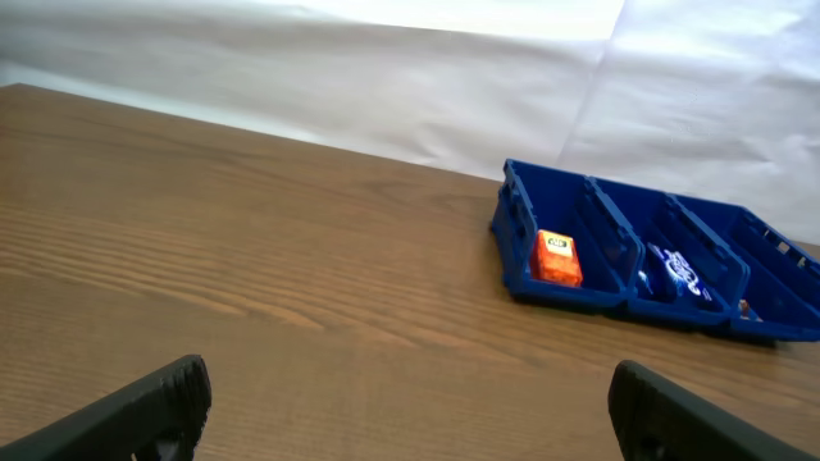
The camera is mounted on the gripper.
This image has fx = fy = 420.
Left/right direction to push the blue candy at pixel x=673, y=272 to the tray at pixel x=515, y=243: left.
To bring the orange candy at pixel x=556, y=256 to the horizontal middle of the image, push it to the left.
